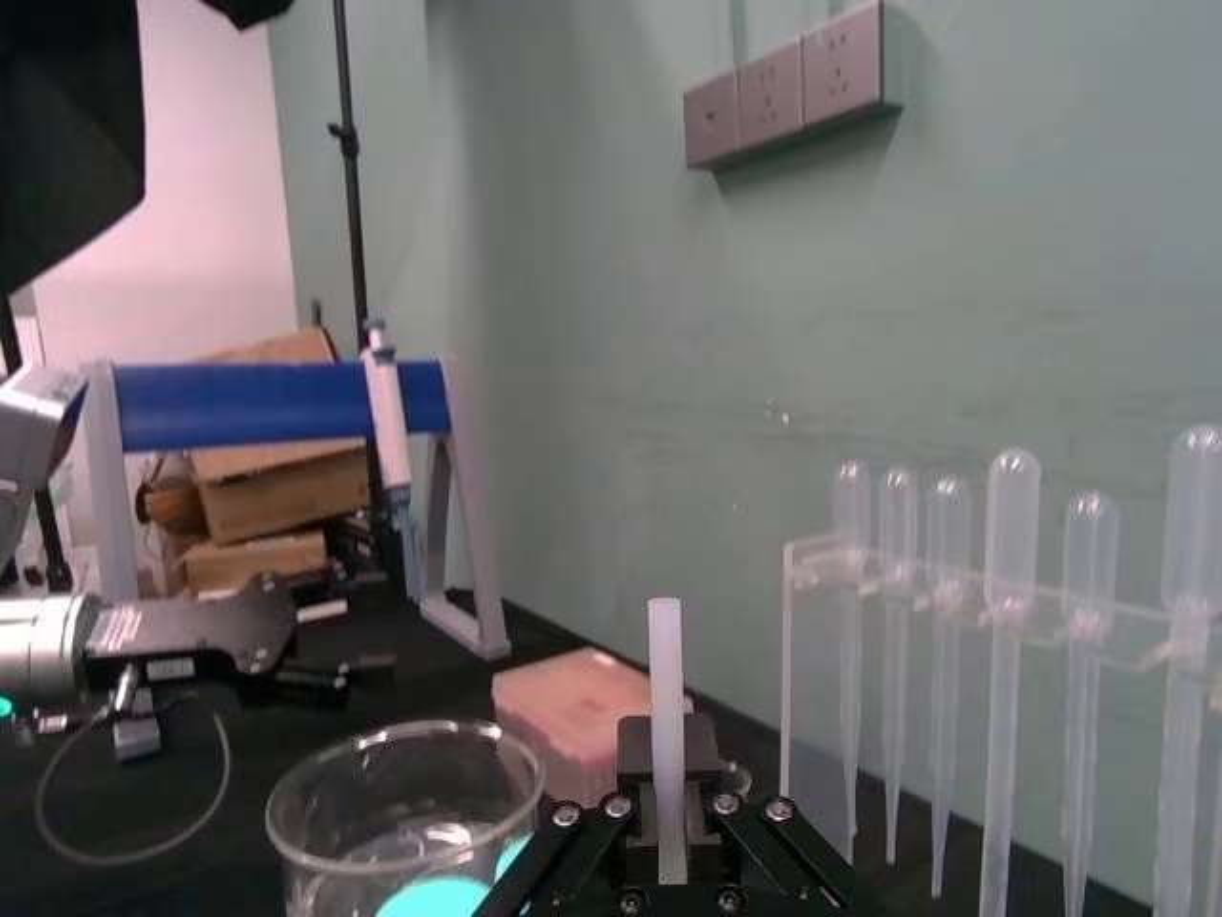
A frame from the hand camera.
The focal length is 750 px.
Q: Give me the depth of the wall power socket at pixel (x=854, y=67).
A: 67.6 cm.
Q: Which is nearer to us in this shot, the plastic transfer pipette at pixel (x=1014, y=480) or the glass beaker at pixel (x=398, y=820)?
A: The plastic transfer pipette.
